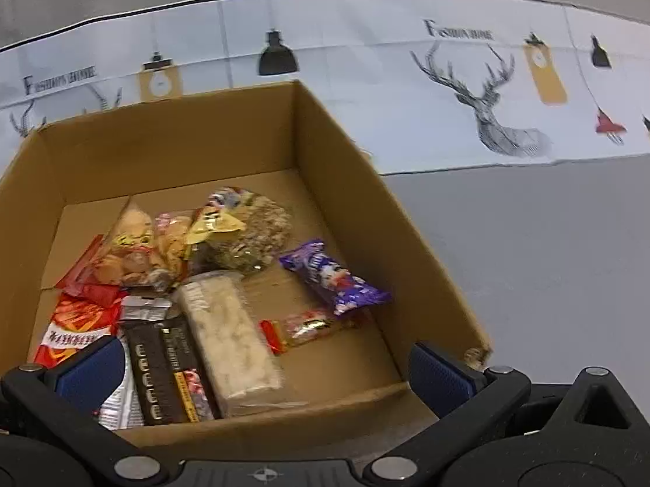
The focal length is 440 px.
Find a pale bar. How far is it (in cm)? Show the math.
Pixel: (233, 335)
Opposite edges: (202, 355), (261, 333)
Apparent span = sqrt((261 - 202)**2 + (355 - 333)**2) = 63 px
Actual span ~ 3.9 cm
Distance = focal length * actual span / apparent span = 440 * 3.9 / 63 = 27.2 cm
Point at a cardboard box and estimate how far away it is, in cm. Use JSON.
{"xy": [332, 175], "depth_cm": 34.8}
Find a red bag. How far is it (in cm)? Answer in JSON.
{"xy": [76, 323], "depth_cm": 30.6}
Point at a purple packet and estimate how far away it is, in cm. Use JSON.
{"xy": [332, 280], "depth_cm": 28.5}
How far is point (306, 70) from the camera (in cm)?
57.6
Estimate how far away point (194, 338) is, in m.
0.284
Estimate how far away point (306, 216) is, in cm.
40.4
